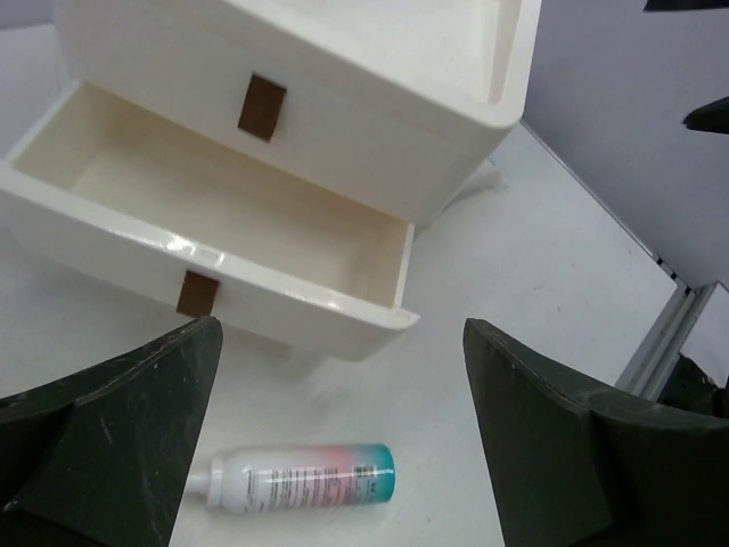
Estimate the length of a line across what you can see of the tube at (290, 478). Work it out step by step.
Actual size ≈ 4.1 cm
Endpoints: (289, 448), (291, 508)
Size in pixels = √((291 − 289)² + (508 − 448)²) = 60 px
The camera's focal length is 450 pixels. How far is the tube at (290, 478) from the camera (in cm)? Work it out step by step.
Depth = focal length × actual size / size in pixels = 450 × 4.1 / 60 = 30.7 cm
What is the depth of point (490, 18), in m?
0.312
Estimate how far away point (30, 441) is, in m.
0.066
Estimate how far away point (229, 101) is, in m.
0.264
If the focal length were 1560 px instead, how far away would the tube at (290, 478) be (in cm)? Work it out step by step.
Depth = focal length × actual size / size in pixels = 1560 × 4.1 / 60 = 106.6 cm
